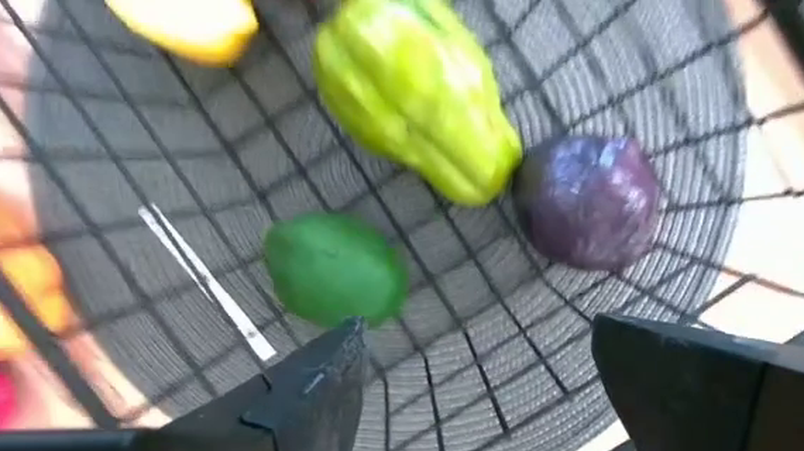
**Please work out how wide the purple onion is. Report lengths in meters.**
0.06 m

**I want to know how far the purple onion at (591, 198) is from the light green pepper at (419, 97). Report lengths in meters.**
0.08 m

